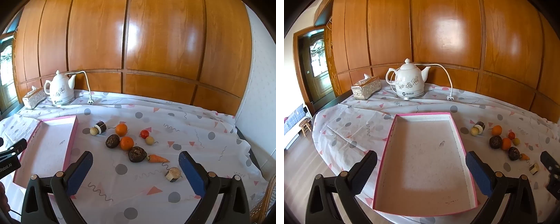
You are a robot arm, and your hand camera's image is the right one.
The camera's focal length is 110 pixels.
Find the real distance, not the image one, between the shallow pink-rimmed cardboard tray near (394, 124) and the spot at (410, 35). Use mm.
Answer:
Around 517 mm.
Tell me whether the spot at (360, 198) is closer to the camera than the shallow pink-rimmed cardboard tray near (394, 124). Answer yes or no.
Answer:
Yes.
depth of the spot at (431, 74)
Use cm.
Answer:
Depth: 56.0 cm.
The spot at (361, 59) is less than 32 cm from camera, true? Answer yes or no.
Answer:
No.
